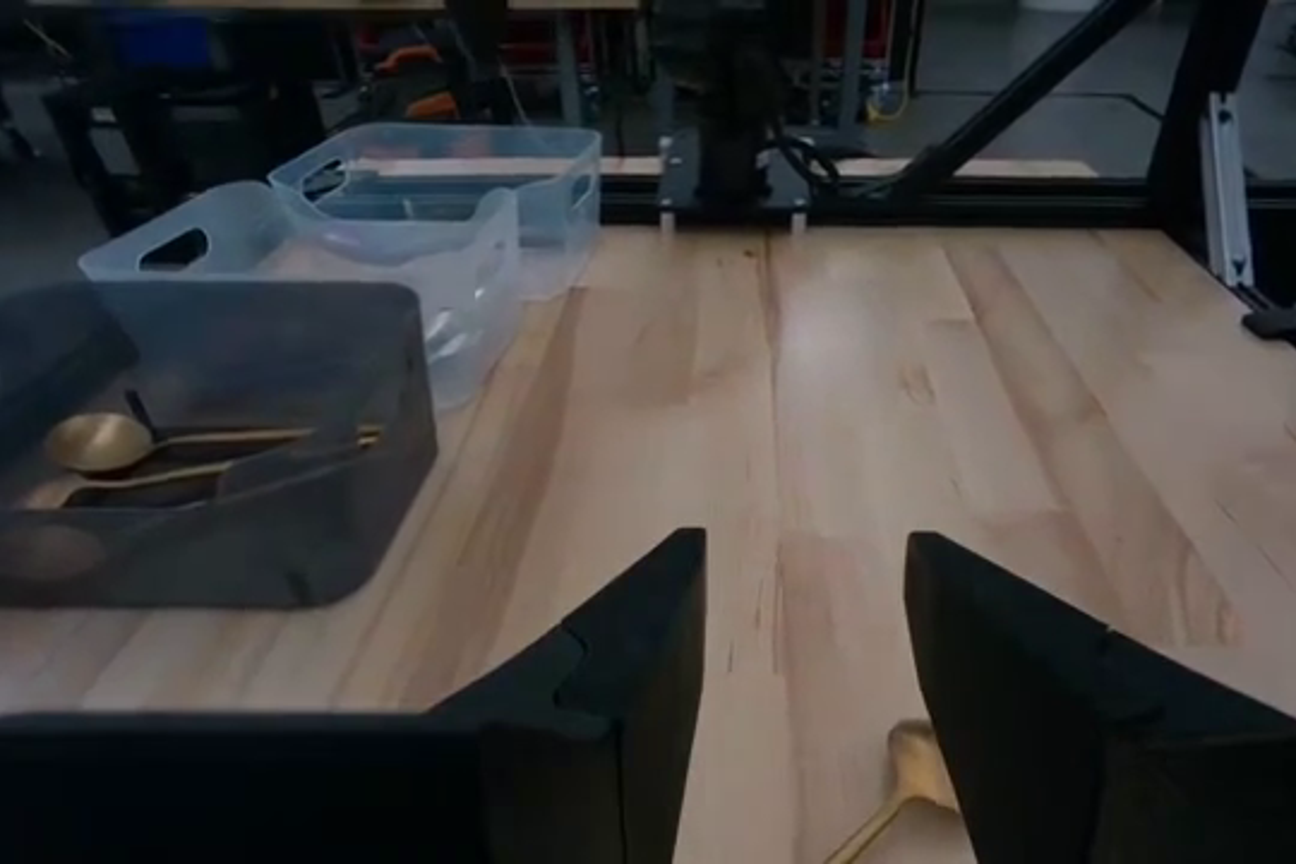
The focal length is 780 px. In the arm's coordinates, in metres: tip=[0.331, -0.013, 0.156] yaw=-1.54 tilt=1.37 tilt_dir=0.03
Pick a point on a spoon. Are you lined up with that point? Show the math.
Spoon: at (922, 783)
Going straight down, the gripper lands: below the picture
Error right in the picture ≈ 0.046 m
Error up in the picture ≈ 0.070 m
Picture right, in the arm's axes = (cos(yaw), sin(yaw)) = (cos(-1.54), sin(-1.54)) = (0.031, -1.000)
Picture up, in the arm's axes = (-sin(yaw), cos(yaw)) = (1.000, 0.031)
Move = error right × picture right + error up × picture up = 0.046 × (0.031, -1.000) + 0.070 × (1.000, 0.031) = (0.071, -0.044) m
New position = tip + move = (0.331, -0.013) + (0.071, -0.044) = (0.402, -0.057) m
Length of the move = √(0.071² + (-0.044)²) = 0.084 m
Lined up (within 0.02 m)? 0.084 ≥ 0.02, so no
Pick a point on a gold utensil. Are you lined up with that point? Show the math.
Gold utensil: at (97, 442)
Going straight down, the gripper lands: below the picture
Error right in the picture ≈ -0.323 m
Error up in the picture ≈ 0.230 m
Picture right, in the arm's axes = (cos(yaw), sin(yaw)) = (cos(-1.54), sin(-1.54)) = (0.031, -1.000)
Picture up, in the arm's axes = (-sin(yaw), cos(yaw)) = (1.000, 0.031)
Move = error right × picture right + error up × picture up = -0.323 × (0.031, -1.000) + 0.230 × (1.000, 0.031) = (0.220, 0.330) m
New position = tip + move = (0.331, -0.013) + (0.220, 0.330) = (0.551, 0.317) m
Length of the move = √(0.220² + 0.330²) = 0.397 m
Lined up (within 0.02 m)? 0.397 ≥ 0.02, so no
